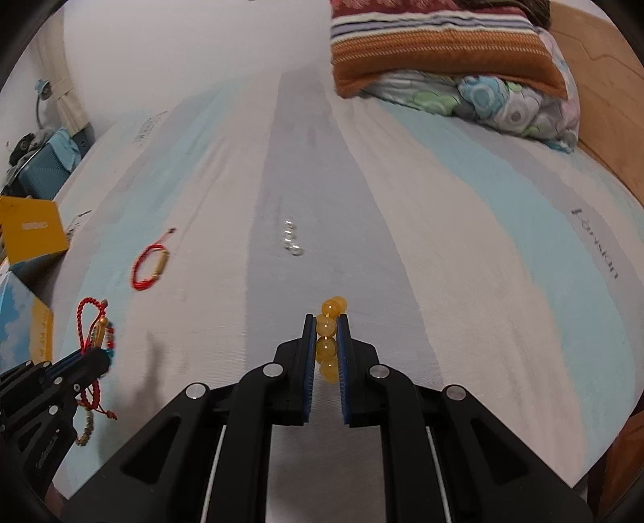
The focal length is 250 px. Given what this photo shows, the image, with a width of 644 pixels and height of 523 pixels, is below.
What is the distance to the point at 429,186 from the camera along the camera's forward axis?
0.31 metres

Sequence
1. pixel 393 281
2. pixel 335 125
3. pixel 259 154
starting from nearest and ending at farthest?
pixel 393 281, pixel 259 154, pixel 335 125

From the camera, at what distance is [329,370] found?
112 mm

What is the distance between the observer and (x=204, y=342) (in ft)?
0.62

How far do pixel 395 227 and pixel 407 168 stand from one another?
0.457ft

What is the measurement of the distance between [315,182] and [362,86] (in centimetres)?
47.9

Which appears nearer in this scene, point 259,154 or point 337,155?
point 337,155

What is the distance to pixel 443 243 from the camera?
24.5 cm

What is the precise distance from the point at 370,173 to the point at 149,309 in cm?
33.1

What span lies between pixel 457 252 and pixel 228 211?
0.28 m

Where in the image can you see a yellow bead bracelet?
[327, 334]

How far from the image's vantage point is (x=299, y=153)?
1.309 ft

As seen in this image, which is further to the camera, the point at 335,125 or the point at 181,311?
the point at 335,125

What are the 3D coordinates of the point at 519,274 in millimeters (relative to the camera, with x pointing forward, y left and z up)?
(211, -205, -13)

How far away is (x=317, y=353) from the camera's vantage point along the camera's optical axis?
0.11 metres

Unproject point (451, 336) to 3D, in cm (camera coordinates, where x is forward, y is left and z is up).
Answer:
(18.4, -10.2, -6.2)

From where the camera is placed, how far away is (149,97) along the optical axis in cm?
72.7

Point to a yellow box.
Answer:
(32, 231)

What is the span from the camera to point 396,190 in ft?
1.01
